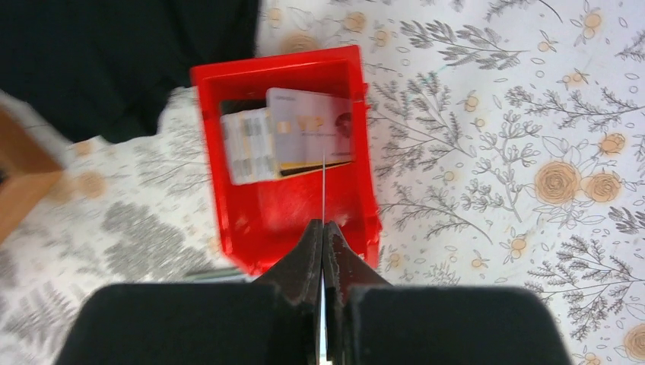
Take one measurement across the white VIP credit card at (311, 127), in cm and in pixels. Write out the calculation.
True span: about 5.9 cm
Edge pixels: (307, 91), (316, 165)
Span in the image = sqrt((316 - 307)^2 + (165 - 91)^2) = 75 px
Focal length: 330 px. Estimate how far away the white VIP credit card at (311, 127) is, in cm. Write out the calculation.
Depth = focal length * true span / span in the image = 330 * 5.9 / 75 = 26.0 cm
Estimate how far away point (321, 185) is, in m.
0.315
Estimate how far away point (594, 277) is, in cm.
30.7
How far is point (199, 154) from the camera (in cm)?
32.2
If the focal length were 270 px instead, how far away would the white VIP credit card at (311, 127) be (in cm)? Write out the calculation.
Depth = focal length * true span / span in the image = 270 * 5.9 / 75 = 21.2 cm
